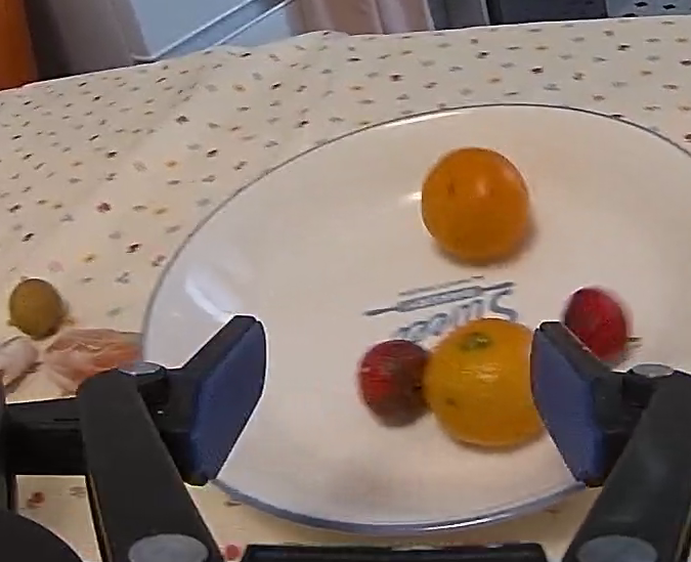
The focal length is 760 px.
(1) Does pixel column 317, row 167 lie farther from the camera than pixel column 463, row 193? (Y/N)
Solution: Y
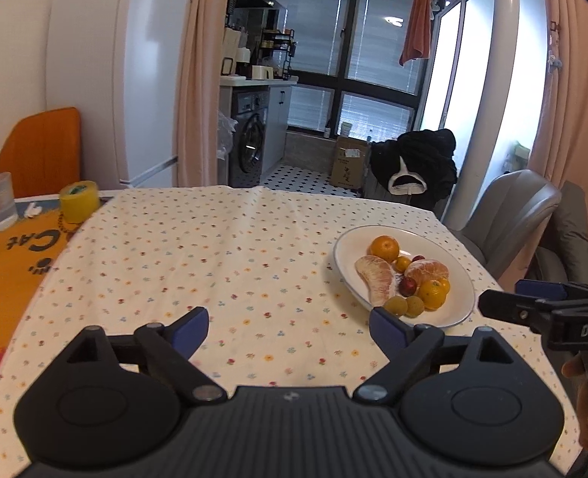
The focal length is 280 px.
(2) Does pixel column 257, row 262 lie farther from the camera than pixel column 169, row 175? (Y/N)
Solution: N
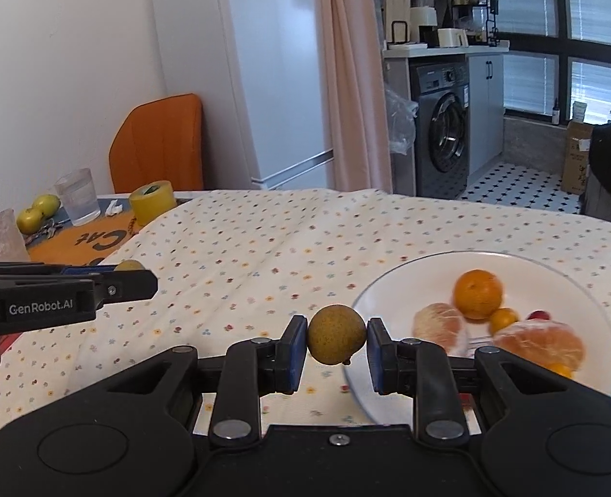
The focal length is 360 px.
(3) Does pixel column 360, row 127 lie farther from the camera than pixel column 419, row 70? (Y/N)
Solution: N
